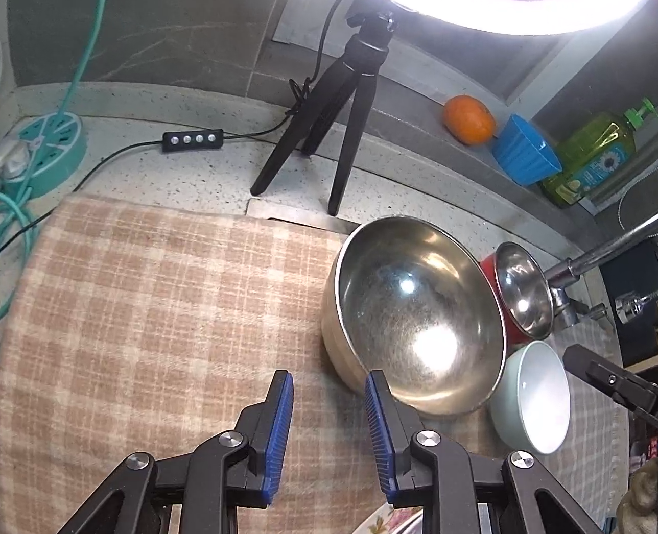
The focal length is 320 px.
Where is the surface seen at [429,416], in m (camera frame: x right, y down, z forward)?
(0.059, 0.085, 0.160)

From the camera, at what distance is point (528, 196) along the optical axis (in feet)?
1.400

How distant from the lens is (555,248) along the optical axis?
51.4 cm

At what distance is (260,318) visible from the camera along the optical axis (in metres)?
0.222

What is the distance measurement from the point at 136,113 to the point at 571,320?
61.6 centimetres

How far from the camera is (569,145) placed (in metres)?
0.389

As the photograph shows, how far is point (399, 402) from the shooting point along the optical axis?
9.4 centimetres

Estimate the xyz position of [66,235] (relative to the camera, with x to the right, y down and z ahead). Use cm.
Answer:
(-20.9, -3.2, 18.6)

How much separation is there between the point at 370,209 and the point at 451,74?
0.858 feet

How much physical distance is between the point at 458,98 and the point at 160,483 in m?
0.454

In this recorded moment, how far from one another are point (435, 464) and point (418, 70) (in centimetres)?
47.5

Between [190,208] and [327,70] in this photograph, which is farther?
[190,208]

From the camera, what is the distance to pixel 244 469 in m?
0.066

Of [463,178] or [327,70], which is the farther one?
[463,178]

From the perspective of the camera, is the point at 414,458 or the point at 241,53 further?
the point at 241,53

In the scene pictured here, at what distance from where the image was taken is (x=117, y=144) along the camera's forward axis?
0.281 meters

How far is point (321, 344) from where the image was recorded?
0.752 ft

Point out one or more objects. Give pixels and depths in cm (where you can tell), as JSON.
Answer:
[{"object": "round teal power strip", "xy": [49, 153]}, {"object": "black tripod", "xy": [360, 116], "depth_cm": 24.6}, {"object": "checked cloth", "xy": [141, 326], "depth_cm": 18.5}]
